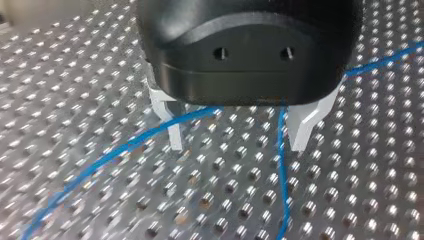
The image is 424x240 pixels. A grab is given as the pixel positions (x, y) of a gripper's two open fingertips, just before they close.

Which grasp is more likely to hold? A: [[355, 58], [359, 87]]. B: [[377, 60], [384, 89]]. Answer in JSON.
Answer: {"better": "A", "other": "slips"}

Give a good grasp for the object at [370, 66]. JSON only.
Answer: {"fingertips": [[345, 53], [374, 92]]}

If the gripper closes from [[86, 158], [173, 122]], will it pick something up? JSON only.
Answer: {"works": false, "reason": "slips"}

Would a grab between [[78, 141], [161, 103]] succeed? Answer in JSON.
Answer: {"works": false, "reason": "misses"}

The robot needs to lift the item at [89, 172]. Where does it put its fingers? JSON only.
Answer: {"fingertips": [[95, 134], [116, 193]]}

